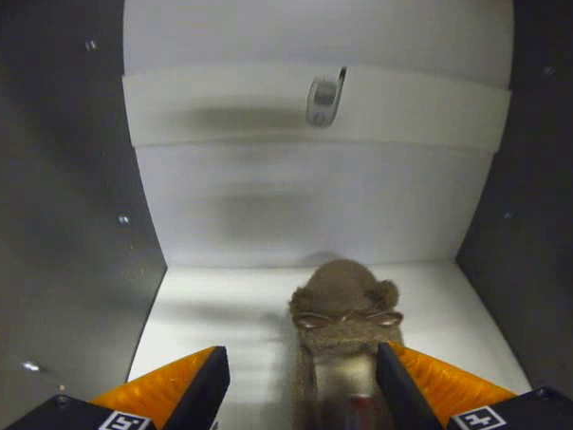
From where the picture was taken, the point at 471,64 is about 0.197 metres away.
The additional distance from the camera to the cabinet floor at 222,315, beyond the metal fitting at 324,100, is 0.038 metres.
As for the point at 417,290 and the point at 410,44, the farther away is the point at 417,290.
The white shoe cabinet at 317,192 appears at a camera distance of 0.272 metres.
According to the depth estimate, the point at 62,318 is 0.143 metres from the camera.
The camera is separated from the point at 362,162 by 0.256 metres.
